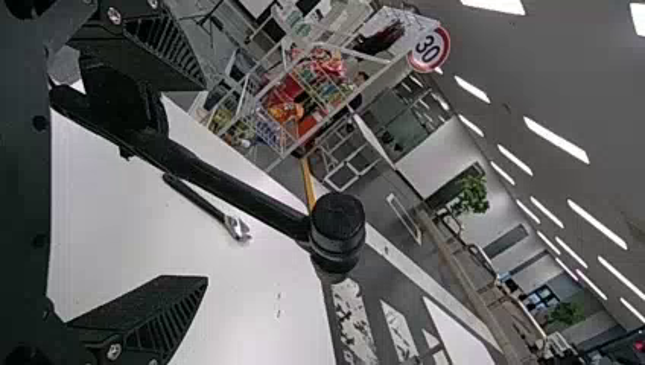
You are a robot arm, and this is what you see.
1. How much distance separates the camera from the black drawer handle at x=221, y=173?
not visible
2. What's the camera's distance to pixel x=411, y=307?
about 3.44 m
3. Less than 2 m from the camera: is that where pixel x=206, y=28 is?
no
4. Do you have the hammer handle in sight?
yes
